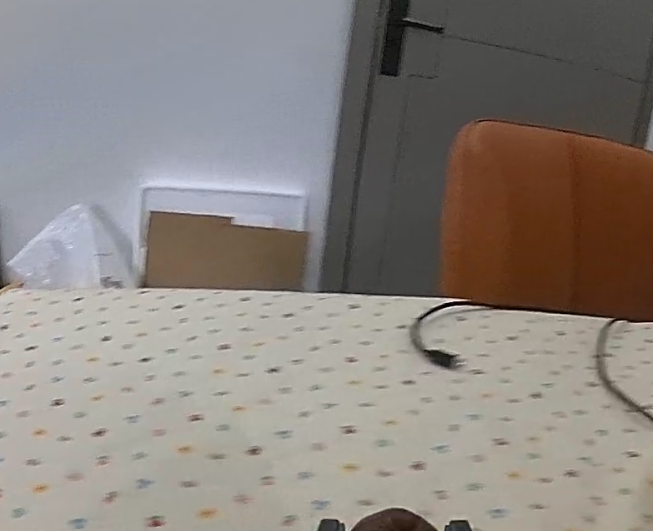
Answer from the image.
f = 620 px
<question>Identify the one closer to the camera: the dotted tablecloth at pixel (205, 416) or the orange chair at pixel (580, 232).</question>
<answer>I'd say the dotted tablecloth.</answer>
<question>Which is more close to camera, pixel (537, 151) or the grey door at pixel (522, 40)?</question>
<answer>Pixel (537, 151) is nearer.</answer>
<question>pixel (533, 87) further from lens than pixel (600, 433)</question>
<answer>Yep.</answer>
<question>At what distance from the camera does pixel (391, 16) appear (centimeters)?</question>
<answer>Somewhere near 156.2 cm.</answer>
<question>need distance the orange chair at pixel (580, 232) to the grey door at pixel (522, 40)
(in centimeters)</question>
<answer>roughly 105.8 cm</answer>
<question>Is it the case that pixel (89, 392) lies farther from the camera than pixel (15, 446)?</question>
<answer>Yep.</answer>
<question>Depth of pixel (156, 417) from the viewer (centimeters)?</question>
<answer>It's roughly 34.4 cm from the lens.</answer>
